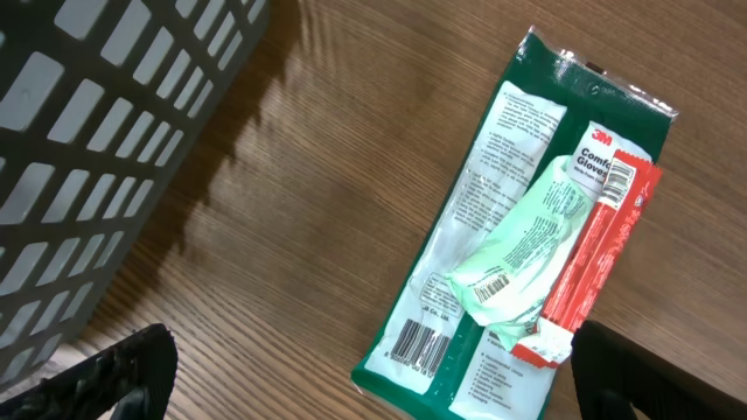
Measured at the fingertips, my distance to the grey basket at pixel [81, 152] is 167 millimetres.
